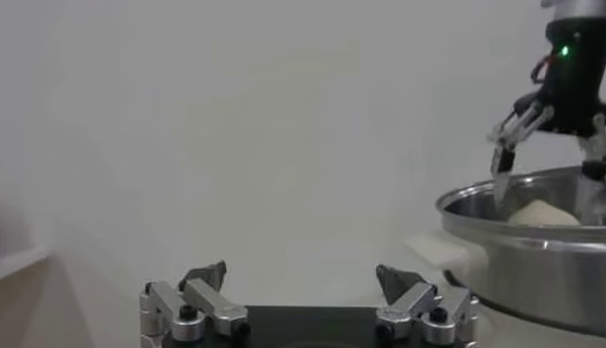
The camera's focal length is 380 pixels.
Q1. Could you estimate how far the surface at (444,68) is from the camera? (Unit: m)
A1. 0.671

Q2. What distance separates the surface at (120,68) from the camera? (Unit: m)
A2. 0.629

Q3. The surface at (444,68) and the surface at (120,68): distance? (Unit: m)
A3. 0.557

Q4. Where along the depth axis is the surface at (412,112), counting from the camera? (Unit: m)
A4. 0.674

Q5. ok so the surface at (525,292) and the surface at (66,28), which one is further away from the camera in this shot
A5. surface at (66,28)

